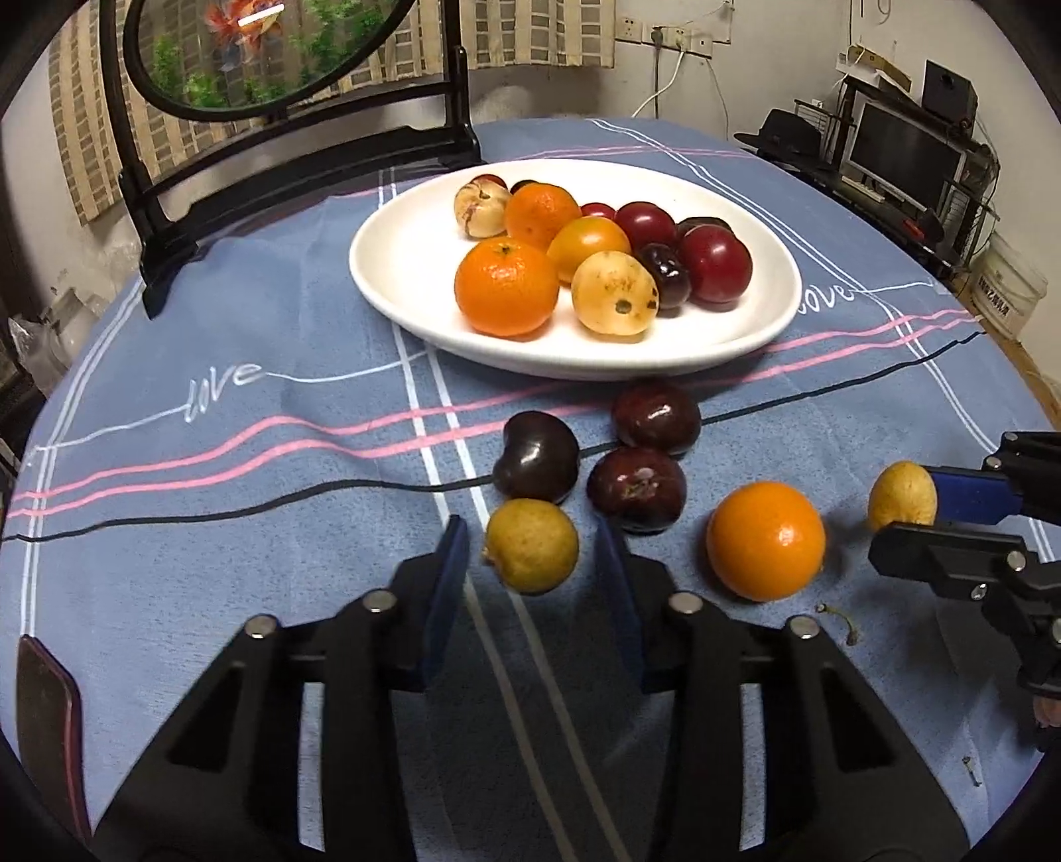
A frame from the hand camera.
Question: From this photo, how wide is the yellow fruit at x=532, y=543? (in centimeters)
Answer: 2.5 centimeters

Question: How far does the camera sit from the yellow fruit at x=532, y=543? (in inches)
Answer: 4.3 inches

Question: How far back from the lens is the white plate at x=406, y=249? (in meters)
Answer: 0.224 meters

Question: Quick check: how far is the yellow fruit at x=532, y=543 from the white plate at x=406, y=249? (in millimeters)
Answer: 195 millimeters

